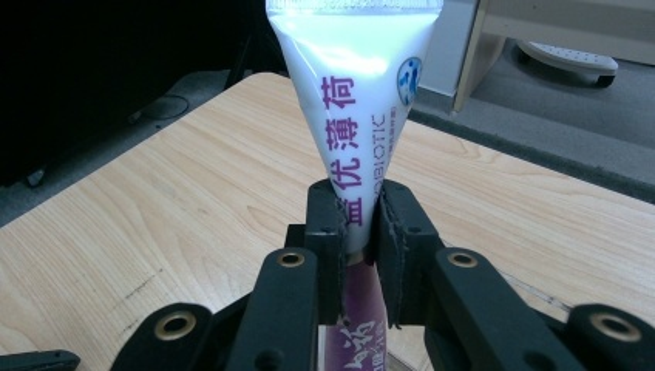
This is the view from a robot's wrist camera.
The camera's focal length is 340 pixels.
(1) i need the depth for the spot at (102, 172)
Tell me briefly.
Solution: 0.323 m, roughly.
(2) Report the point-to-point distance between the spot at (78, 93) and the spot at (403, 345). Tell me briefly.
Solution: Around 1.386 m.
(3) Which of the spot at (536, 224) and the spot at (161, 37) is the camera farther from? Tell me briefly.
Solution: The spot at (161, 37) is the farther one.
